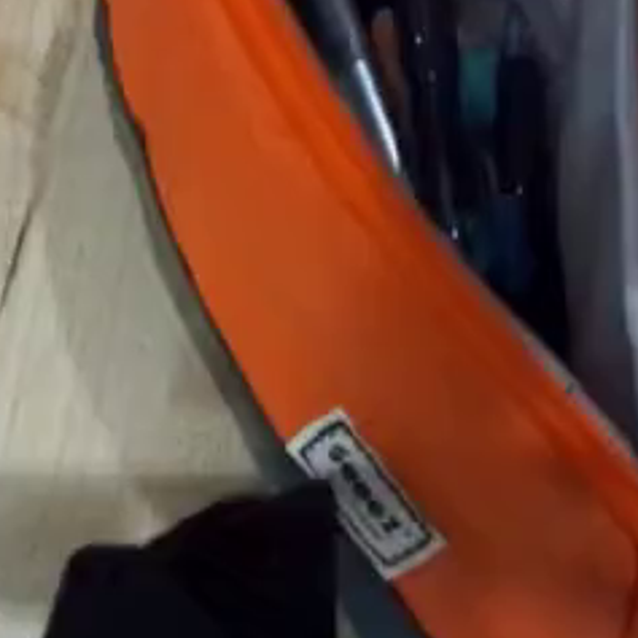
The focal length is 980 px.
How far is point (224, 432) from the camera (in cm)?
25.0
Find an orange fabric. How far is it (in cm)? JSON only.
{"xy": [555, 596], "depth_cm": 18.5}
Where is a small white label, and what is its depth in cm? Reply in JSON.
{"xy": [383, 520], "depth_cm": 20.7}
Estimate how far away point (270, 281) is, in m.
0.20
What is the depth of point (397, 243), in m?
0.17
